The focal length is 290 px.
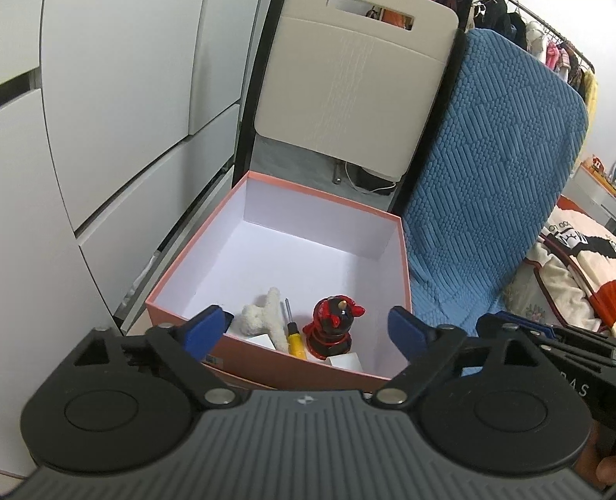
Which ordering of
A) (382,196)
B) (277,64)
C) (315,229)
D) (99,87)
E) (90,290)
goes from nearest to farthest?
(99,87) → (90,290) → (277,64) → (315,229) → (382,196)

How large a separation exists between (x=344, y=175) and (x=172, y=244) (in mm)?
1429

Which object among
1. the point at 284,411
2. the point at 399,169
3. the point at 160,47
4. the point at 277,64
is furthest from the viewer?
the point at 399,169

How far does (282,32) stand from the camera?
408 millimetres

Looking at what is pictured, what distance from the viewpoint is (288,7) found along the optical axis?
37.7cm

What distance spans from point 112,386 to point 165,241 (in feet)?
2.470

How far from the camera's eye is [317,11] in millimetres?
375

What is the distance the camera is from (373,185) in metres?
1.831

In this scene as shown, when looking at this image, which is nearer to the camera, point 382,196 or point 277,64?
point 277,64

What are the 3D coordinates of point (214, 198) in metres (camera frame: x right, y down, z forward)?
(-0.308, -0.168, 0.916)

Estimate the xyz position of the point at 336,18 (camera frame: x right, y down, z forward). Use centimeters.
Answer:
(4.9, -39.3, 37.8)

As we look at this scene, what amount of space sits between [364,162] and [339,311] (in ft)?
0.967

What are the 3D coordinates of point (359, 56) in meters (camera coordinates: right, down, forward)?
(0.089, -0.333, 0.418)

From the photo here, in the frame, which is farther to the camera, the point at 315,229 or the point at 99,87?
the point at 315,229

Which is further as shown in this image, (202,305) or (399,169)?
(399,169)

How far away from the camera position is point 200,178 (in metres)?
0.777

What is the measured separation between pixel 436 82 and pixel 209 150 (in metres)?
0.625

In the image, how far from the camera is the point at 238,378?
0.346 m

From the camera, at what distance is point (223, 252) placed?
1.769 ft

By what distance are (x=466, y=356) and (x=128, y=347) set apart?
0.108m

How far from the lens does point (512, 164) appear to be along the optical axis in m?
0.480

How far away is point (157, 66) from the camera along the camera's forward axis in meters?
0.361
